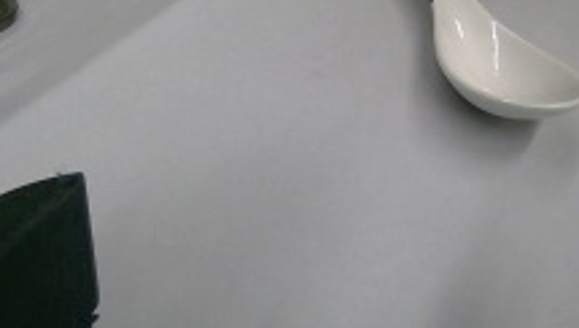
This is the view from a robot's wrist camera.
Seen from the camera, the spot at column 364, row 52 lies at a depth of 8.1 in.
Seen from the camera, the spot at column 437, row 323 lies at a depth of 5.7 in.
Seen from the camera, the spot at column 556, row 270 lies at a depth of 6.2 in.
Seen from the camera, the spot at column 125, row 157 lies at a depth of 6.7 in.
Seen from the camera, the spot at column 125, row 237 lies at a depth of 6.0 in.
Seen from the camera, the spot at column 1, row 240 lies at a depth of 2.7 in.
